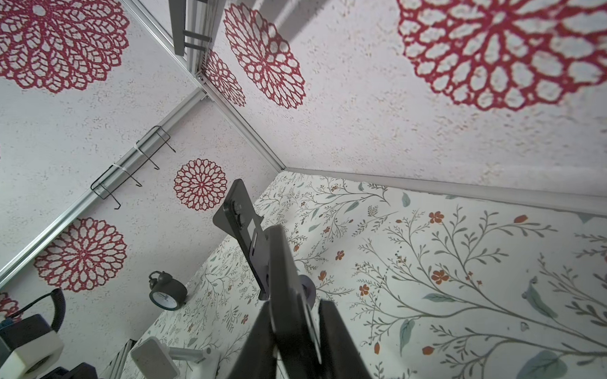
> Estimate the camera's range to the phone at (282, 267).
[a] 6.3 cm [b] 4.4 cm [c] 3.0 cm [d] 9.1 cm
[d]
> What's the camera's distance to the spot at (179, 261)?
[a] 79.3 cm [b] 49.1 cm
[a]
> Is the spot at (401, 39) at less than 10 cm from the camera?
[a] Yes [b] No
[b]
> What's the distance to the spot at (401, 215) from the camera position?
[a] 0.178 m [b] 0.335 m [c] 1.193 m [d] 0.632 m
[b]
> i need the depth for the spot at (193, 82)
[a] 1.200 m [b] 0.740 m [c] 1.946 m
[b]
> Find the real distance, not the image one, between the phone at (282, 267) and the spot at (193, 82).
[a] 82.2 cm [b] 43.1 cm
[a]
